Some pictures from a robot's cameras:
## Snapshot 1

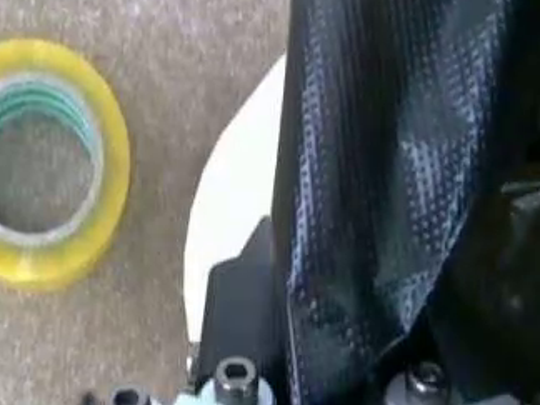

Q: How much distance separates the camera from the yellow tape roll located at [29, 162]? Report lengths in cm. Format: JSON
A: {"value_cm": 38.6}
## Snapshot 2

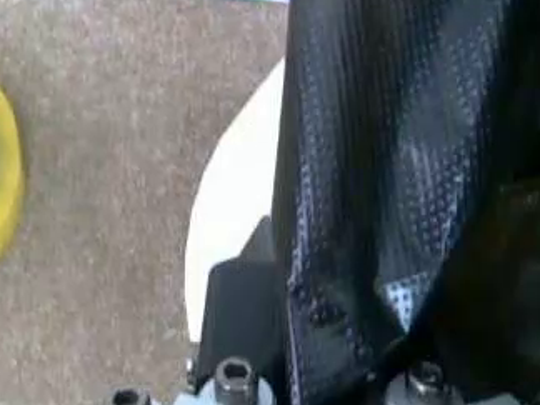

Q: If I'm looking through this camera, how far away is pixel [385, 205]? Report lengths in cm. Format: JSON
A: {"value_cm": 9.6}
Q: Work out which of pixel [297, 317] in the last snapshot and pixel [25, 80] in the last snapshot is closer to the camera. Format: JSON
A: {"value": "pixel [297, 317] in the last snapshot"}
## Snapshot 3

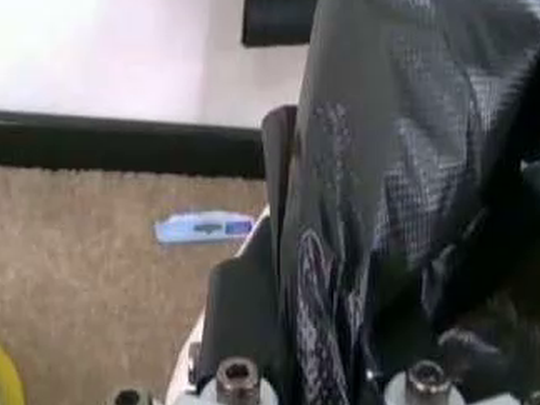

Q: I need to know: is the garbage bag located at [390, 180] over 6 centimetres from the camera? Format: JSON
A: {"value": true}
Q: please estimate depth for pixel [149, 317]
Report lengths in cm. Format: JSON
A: {"value_cm": 50.6}
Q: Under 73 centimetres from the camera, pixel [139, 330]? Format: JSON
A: {"value": true}
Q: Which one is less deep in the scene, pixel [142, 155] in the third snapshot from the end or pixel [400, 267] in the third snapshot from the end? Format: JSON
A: {"value": "pixel [400, 267] in the third snapshot from the end"}
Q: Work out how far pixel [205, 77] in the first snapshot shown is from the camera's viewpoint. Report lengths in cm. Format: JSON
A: {"value_cm": 44.6}
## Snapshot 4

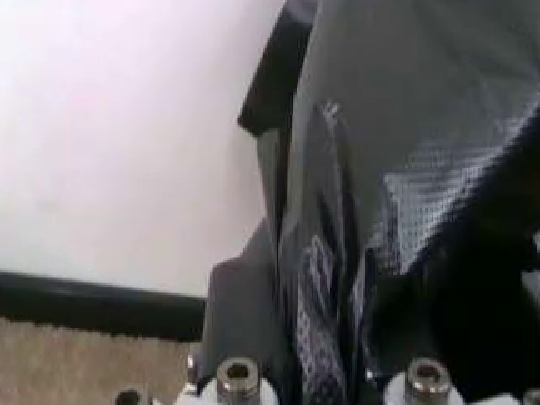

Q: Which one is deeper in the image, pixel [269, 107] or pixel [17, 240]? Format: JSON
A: {"value": "pixel [17, 240]"}
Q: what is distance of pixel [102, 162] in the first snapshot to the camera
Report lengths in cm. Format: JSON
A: {"value_cm": 36.7}
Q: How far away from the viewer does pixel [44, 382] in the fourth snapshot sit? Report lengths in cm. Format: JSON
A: {"value_cm": 50.7}
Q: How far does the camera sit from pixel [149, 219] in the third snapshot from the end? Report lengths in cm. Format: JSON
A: {"value_cm": 43.9}
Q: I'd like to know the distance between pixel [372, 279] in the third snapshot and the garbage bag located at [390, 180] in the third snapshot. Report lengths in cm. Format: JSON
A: {"value_cm": 1.4}
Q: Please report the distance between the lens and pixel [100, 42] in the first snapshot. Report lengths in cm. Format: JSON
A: {"value_cm": 42.2}
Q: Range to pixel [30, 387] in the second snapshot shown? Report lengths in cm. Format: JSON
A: {"value_cm": 38.0}
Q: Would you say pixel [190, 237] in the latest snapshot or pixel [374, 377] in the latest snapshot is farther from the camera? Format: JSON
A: {"value": "pixel [190, 237] in the latest snapshot"}
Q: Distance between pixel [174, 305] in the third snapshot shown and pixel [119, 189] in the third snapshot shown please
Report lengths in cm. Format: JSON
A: {"value_cm": 11.4}
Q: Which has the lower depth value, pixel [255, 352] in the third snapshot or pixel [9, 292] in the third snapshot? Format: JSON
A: {"value": "pixel [255, 352] in the third snapshot"}
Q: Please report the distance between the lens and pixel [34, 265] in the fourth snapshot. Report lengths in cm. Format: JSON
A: {"value_cm": 50.3}
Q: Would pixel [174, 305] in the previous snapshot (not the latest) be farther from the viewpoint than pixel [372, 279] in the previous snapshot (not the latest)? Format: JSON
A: {"value": true}
